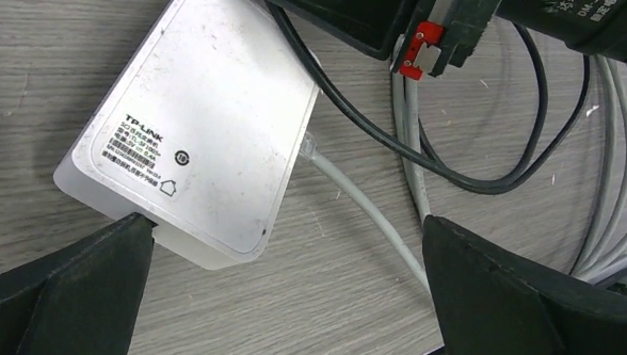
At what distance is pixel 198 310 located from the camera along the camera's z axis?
0.21m

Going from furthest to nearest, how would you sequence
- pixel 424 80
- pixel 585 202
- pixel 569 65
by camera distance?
pixel 585 202
pixel 569 65
pixel 424 80

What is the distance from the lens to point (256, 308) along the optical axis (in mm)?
226

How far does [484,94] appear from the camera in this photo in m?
0.33

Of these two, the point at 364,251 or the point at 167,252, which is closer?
the point at 167,252

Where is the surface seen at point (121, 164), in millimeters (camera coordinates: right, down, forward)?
(-55, -4, 130)

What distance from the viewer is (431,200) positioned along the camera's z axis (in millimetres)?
300

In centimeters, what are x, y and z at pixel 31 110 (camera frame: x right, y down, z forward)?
(-10.3, -2.5, 16.3)

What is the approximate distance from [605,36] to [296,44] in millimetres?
105

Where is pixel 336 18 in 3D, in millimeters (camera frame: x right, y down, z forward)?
(8, -58, 168)

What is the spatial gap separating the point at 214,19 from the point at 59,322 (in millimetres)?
120

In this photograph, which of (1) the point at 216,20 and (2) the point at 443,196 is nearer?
(1) the point at 216,20

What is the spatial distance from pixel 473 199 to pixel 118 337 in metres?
0.27

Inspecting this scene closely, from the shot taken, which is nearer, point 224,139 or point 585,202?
point 224,139

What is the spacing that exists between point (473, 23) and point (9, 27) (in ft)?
0.52

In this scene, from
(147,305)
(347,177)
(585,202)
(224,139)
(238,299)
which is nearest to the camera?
(224,139)

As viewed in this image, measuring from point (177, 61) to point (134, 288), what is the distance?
0.07m

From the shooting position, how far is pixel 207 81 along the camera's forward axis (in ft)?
0.52

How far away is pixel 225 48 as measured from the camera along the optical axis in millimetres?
169

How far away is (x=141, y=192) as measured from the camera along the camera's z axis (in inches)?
5.22

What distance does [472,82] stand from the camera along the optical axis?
319 millimetres

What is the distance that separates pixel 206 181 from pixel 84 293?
0.05 m

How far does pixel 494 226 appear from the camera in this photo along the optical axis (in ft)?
1.13
